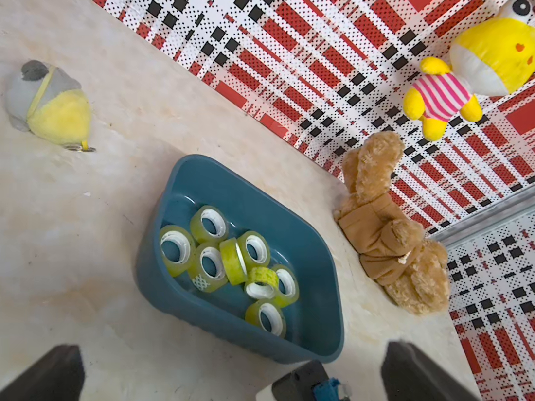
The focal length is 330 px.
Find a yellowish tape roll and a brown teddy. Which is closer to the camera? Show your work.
Yellowish tape roll: pixel (173, 234), depth ≈ 35.8 cm
Brown teddy: pixel (403, 260), depth ≈ 53.8 cm
Depths: 35.8 < 53.8
Answer: yellowish tape roll
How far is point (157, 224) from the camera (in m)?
0.29
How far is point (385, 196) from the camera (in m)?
0.57
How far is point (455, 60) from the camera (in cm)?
51.5
